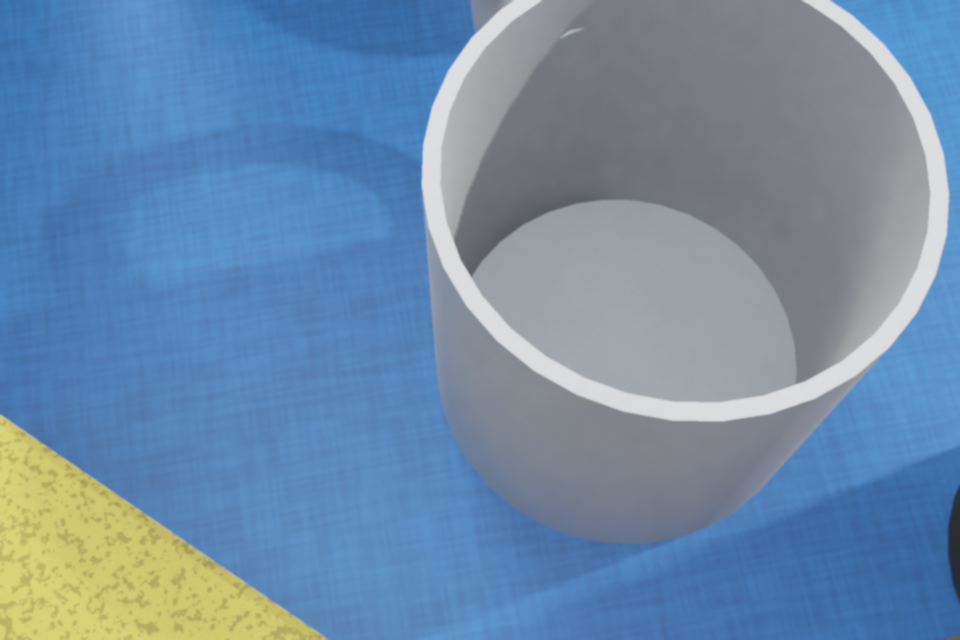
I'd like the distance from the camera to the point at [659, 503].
244 mm.
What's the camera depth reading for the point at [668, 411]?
193 mm.
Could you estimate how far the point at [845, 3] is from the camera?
335 mm.
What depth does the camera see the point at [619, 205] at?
308 mm.
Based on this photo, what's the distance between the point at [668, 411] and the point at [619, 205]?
123 mm.
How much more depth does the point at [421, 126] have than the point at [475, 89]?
96 mm.
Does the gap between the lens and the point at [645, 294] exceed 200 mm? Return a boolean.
True
